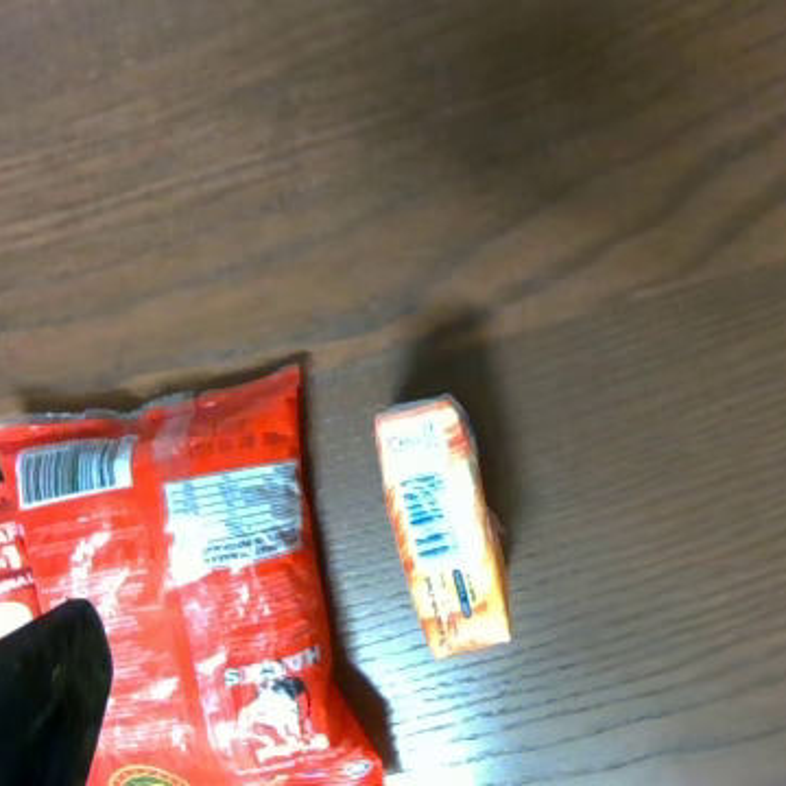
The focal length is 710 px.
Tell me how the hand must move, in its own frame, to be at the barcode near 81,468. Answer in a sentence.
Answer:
The TCP reaches the barcode near 81,468 after a tool-frame translation of 12.2 cm to the left, 5.1 cm down and 13.1 cm forward.
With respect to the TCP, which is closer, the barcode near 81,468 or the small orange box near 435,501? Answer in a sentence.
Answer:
For the barcode near 81,468 versus the small orange box, the item nearer the tool tip is the small orange box.
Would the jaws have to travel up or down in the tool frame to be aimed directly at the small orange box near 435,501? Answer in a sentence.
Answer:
For pointing at the small orange box near 435,501, the required vertical shift in the gripper frame is down.
